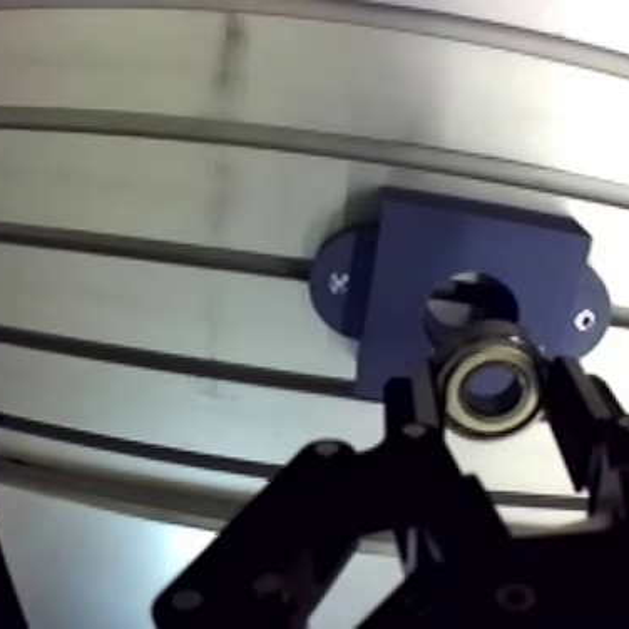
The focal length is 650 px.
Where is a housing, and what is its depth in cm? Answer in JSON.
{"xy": [403, 275], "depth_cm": 22.2}
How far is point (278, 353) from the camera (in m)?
0.263
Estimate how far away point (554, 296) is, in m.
0.224
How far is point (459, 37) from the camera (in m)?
0.217
